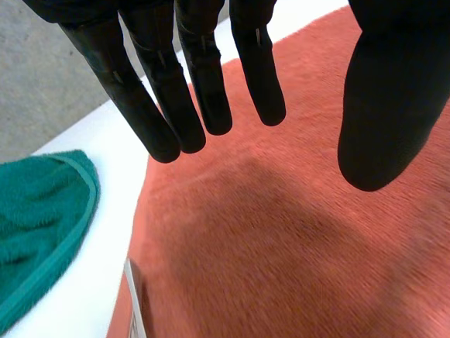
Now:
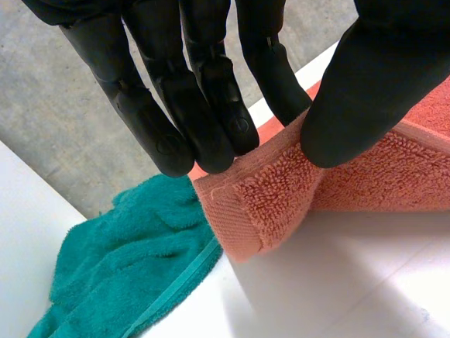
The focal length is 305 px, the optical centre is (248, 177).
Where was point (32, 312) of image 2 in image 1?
out of view
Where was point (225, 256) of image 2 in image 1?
[78, 258]
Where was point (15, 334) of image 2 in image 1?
out of view
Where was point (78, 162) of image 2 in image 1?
out of view
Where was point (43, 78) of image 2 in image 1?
out of view
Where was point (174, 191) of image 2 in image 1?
[24, 184]
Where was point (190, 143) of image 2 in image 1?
moved
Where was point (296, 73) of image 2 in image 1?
hidden
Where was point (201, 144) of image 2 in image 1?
moved
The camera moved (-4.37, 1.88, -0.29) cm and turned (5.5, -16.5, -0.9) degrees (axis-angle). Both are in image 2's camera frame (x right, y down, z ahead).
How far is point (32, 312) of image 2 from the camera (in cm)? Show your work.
In image 1: out of view, so can't triangulate
Estimated depth: about 34.9 cm
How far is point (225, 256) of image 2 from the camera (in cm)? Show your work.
In image 1: (78, 258)
Lens distortion: small
Corrected for the turn = (78, 258) rotated by (-5.5, 16.5, 0.9) degrees = (175, 278)
Parallax in x = 175 - 225 = -50 px
Pixels from centre = 175 - 248 = -73 px
Depth = (focal length * move right - pixels from centre * move ahead) / parallax = (305 * (-4.37) - (-73) * (-0.29)) / (-50) = (-1332.85 - 21.17) / (-50) = -1354.02 / (-50) = 27.1 cm
